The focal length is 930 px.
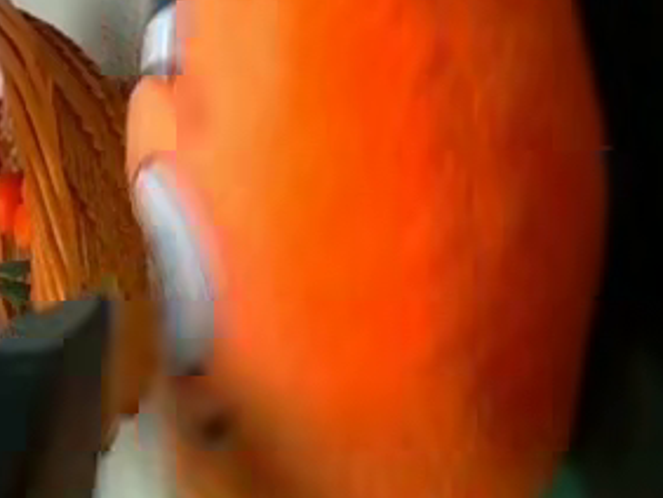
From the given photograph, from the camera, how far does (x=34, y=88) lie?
1.230 ft

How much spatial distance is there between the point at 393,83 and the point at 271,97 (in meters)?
0.01

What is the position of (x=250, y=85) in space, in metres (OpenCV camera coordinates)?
(-0.007, -0.014, 0.081)

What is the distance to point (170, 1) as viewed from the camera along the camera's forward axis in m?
0.09

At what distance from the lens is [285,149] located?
0.261ft

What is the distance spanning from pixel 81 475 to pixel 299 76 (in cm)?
4.2

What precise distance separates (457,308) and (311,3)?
0.03 metres

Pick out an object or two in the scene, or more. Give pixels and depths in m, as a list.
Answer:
- toy [384,167]: 0.075 m

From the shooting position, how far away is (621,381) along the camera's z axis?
0.09 m

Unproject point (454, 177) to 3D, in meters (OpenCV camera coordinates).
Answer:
(0.010, -0.006, 0.074)

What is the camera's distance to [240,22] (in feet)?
0.27

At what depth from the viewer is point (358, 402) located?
3.18 inches

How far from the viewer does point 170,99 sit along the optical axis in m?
0.09

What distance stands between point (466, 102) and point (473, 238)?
0.01 m

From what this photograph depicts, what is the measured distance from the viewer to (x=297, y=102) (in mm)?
78
